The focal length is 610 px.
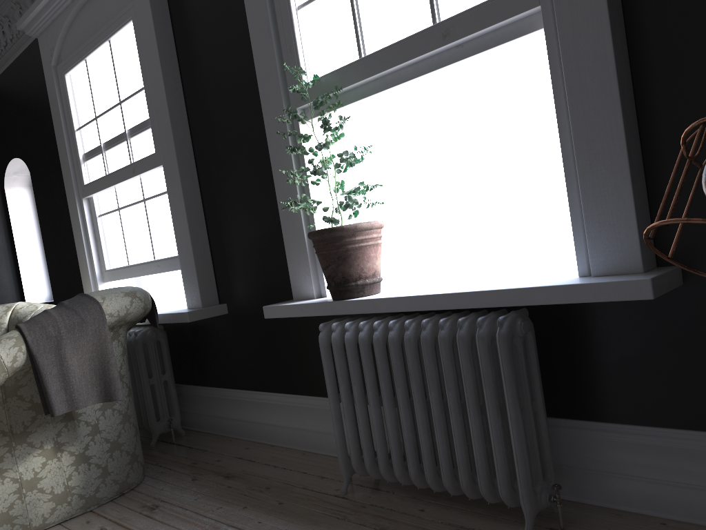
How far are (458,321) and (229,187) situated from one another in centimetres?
205

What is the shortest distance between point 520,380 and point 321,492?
1241 mm

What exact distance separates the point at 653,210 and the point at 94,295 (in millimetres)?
2650

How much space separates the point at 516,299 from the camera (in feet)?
7.29

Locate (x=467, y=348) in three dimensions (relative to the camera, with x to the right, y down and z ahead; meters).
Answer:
(0.44, 0.27, 2.32)

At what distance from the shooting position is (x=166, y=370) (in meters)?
4.34

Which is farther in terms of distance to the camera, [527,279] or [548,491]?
[527,279]

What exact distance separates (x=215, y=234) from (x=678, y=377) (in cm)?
284

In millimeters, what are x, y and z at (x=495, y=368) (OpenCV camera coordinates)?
(541, 345, 2321)

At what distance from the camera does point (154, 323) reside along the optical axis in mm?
3933

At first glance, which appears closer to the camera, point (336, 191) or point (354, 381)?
point (354, 381)

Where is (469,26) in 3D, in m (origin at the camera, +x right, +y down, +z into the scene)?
(0.46, -0.98, 2.40)

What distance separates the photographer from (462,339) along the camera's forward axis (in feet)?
7.58

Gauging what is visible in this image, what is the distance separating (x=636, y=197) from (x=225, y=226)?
2574 millimetres

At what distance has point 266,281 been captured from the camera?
3715 mm

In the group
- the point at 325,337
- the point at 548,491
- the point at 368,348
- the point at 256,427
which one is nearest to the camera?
the point at 548,491

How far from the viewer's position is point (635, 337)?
2242mm

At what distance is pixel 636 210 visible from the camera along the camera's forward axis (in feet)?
6.73

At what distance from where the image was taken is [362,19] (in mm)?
2799

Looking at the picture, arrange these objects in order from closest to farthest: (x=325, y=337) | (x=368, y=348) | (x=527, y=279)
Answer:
(x=527, y=279), (x=368, y=348), (x=325, y=337)

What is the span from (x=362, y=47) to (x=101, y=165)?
112 inches

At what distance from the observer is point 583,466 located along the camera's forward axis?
95.9 inches

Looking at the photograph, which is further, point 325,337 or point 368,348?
point 325,337
